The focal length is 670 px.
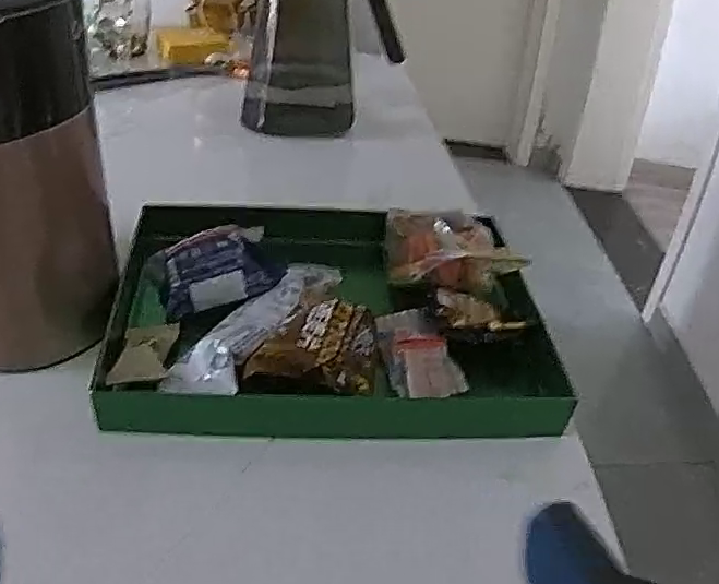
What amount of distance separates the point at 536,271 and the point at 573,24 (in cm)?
98.6

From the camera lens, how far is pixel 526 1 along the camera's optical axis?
2.346m

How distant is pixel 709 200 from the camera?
1.558m

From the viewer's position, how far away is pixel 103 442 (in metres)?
0.365

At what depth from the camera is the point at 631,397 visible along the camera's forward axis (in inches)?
62.78

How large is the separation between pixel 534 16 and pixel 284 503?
242.9cm

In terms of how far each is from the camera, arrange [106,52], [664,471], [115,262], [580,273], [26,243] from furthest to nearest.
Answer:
[580,273]
[664,471]
[106,52]
[115,262]
[26,243]

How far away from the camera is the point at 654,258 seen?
2188 mm

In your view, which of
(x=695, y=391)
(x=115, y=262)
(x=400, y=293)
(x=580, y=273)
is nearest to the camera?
(x=115, y=262)

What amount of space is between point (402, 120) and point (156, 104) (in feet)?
0.993

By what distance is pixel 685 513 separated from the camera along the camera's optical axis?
1.315 meters

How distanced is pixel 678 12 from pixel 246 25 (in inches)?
77.21

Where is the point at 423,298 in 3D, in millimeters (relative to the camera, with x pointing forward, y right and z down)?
(506, 49, 5)

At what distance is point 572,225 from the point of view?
228.0cm

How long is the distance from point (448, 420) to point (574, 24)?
227.3 centimetres

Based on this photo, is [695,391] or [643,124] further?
[643,124]

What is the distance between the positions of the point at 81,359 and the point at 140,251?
0.372 feet

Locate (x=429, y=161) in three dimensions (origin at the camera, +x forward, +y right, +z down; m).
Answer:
(0.720, 0.078, -0.142)

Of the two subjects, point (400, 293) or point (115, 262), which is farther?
point (400, 293)

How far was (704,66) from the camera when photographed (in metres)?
2.338

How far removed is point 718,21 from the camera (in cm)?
222.2

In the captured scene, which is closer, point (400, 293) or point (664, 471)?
point (400, 293)

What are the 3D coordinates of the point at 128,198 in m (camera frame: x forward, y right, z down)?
(0.587, -0.211, -0.088)
